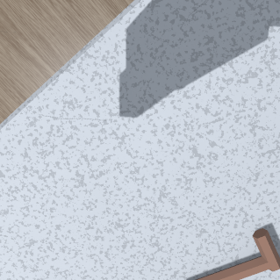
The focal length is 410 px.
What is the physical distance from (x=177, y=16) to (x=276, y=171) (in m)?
0.080

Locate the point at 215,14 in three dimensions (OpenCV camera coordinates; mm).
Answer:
(30, -49, 159)

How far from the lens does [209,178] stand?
0.183 metres

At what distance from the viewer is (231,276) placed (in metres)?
0.191

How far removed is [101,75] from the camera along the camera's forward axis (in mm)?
172

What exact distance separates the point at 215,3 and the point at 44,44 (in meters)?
0.835

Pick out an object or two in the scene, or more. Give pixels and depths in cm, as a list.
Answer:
- hex key (239, 270): 19.0 cm

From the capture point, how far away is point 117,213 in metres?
0.193

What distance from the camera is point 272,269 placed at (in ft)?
0.615

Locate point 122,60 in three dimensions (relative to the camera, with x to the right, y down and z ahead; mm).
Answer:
(-7, -33, 169)

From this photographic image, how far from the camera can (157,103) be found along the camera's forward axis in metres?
0.174

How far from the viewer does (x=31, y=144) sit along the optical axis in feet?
0.609

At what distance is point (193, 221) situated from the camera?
0.191m

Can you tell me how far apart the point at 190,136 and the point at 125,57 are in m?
0.044
